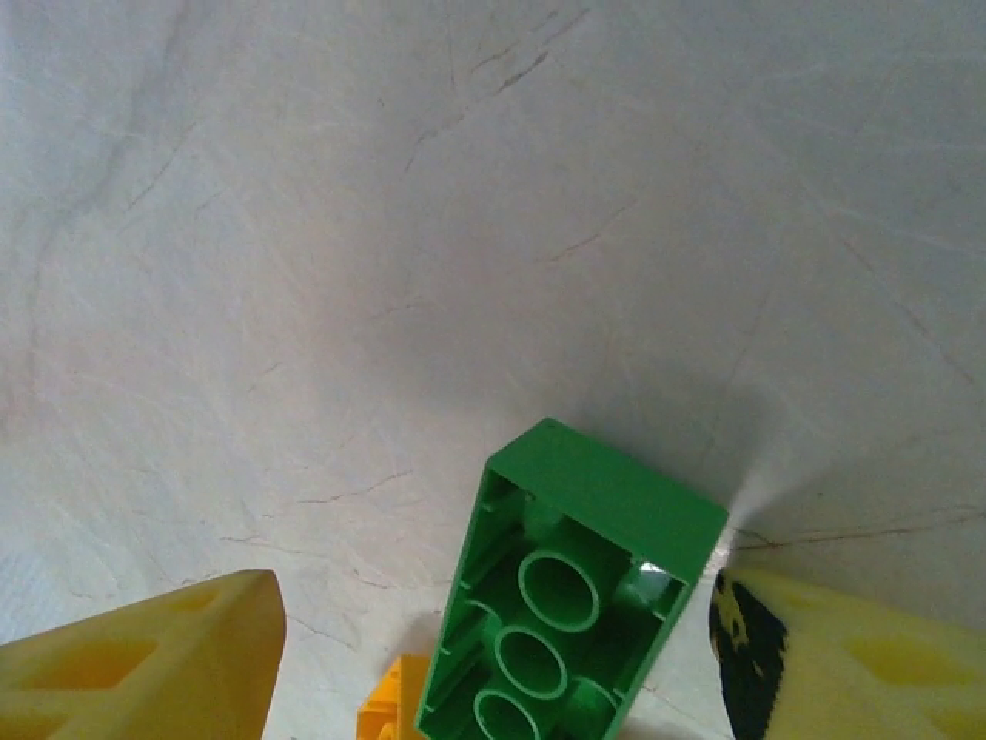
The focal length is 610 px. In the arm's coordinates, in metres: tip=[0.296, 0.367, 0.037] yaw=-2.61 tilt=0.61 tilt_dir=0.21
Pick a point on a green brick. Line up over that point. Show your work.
Green brick: pixel (578, 594)
Spot straight below the gripper: (509, 586)
Error right in the picture ≈ 0.011 m
Error up in the picture ≈ 0.001 m
Picture right, in the arm's axes = (cos(yaw), sin(yaw)) = (cos(-2.61), sin(-2.61)) = (-0.862, -0.507)
Picture up, in the arm's axes = (-sin(yaw), cos(yaw)) = (0.507, -0.862)
Move = error right × picture right + error up × picture up = 0.011 × (-0.862, -0.507) + 0.001 × (0.507, -0.862) = (-0.009, -0.006) m
New position = tip + move = (0.296, 0.367) + (-0.009, -0.006) = (0.287, 0.361) m
Distance to move = √((-0.009)² + (-0.006)²) = 0.011 m
Already lined up (within 0.02 m)? 0.011 < 0.02, so yes
